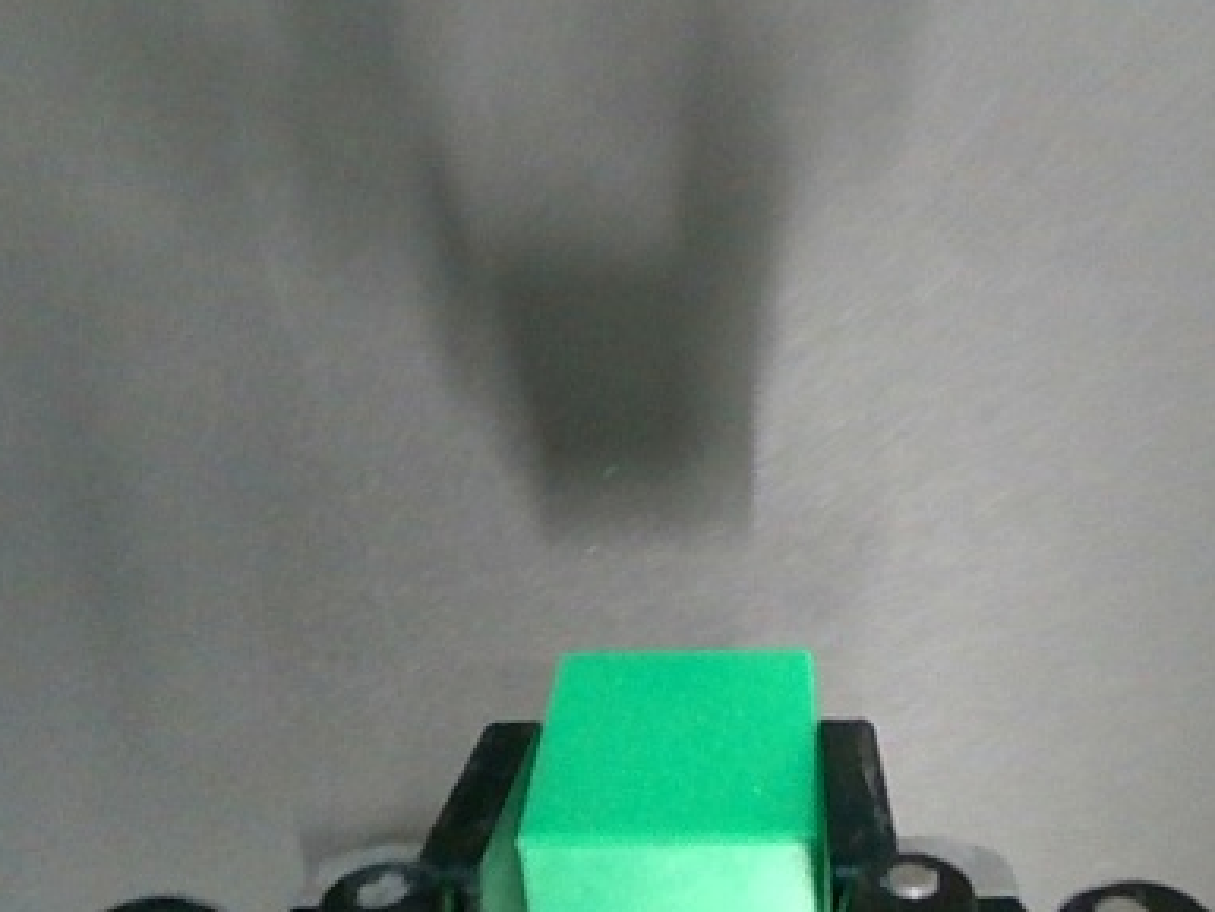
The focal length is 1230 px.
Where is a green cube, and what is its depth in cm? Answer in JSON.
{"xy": [673, 825], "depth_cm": 13.7}
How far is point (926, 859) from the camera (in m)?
0.123
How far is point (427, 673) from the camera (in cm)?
22.2
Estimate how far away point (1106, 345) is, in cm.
19.4
